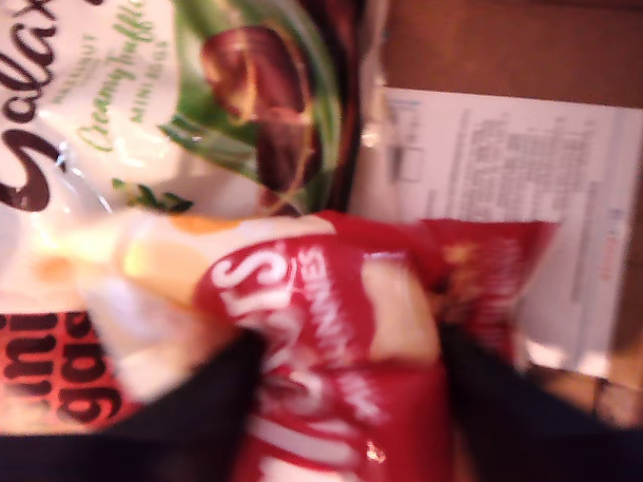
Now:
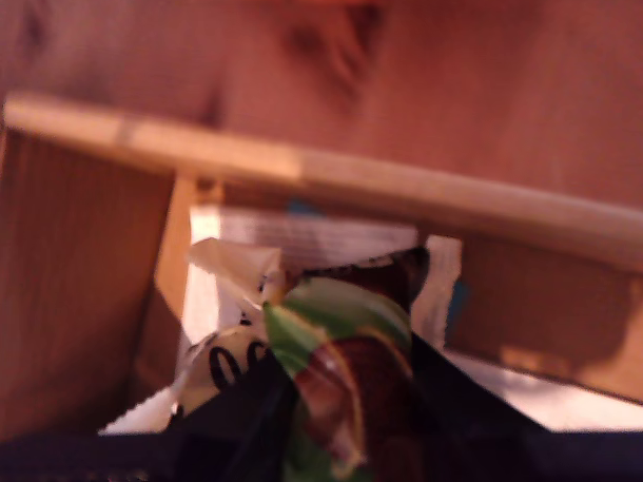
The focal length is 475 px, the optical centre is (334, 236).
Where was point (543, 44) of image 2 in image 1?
out of view
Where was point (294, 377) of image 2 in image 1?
on the gripper
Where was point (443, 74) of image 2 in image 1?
out of view
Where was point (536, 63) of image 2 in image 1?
out of view
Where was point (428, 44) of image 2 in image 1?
out of view
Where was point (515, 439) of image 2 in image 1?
on the gripper
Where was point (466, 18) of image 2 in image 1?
out of view
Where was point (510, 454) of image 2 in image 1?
on the gripper
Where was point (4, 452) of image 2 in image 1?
on the gripper
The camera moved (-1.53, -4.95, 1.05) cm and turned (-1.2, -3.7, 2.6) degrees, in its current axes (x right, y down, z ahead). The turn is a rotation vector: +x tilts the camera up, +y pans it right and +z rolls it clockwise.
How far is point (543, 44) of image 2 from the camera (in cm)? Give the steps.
Match in image 1: out of view, so can't triangulate
Depth ≈ 14.3 cm
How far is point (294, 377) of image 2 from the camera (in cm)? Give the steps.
Match in image 1: it moves with the camera, so can't triangulate
Depth ≈ 7.8 cm
